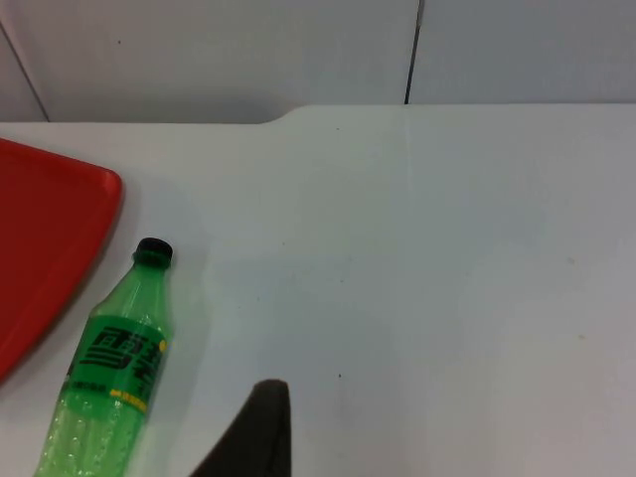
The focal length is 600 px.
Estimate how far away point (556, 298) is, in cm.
52.4
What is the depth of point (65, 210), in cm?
57.3
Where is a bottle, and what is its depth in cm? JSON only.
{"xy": [109, 383], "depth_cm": 42.3}
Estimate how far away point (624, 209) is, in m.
0.58
